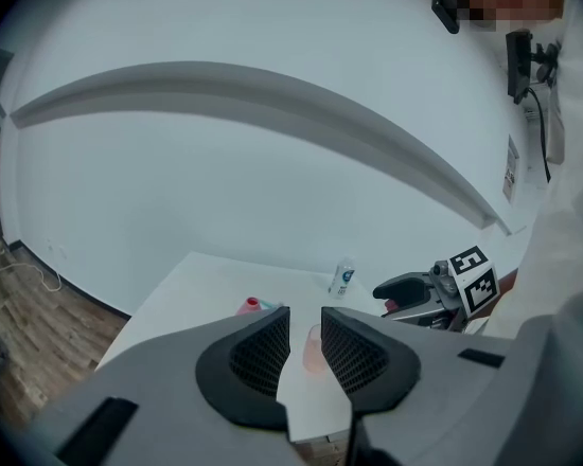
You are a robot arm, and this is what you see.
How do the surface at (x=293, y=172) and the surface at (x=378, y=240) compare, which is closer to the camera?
the surface at (x=293, y=172)
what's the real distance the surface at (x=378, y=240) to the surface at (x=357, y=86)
72.5 centimeters
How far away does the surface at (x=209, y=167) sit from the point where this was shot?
61.2 centimeters
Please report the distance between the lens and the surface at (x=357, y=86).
42.6 centimeters
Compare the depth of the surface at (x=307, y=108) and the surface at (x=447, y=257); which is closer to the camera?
the surface at (x=307, y=108)
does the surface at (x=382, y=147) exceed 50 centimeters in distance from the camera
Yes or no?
yes
